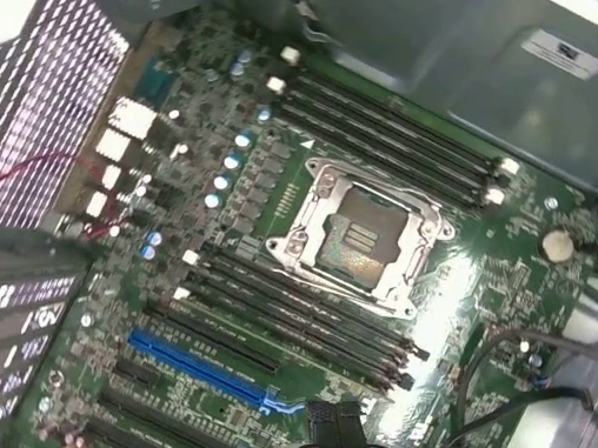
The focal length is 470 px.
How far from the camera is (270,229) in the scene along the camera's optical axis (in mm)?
292

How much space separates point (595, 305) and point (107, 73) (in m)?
0.333

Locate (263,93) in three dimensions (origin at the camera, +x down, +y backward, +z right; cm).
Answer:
(-8.0, -28.9, -2.2)

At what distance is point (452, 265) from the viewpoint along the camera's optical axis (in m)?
0.289

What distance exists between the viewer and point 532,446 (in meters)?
0.296

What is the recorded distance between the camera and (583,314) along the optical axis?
11.80 inches

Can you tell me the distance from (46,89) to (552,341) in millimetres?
285

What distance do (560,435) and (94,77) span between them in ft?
1.176

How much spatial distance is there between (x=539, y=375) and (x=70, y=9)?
1.053 ft

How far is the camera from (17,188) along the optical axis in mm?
222

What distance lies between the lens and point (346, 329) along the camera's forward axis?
0.285 metres

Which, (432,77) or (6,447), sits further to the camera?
(6,447)

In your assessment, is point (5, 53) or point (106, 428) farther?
point (106, 428)

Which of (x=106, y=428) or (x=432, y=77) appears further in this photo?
(x=106, y=428)

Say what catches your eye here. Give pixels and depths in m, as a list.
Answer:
- CPU socket (358,235): 0.289 m

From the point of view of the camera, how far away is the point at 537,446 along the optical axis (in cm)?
29.6

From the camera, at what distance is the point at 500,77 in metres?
0.224

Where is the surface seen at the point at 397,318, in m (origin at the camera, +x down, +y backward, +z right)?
(0.059, -0.287, 0.062)
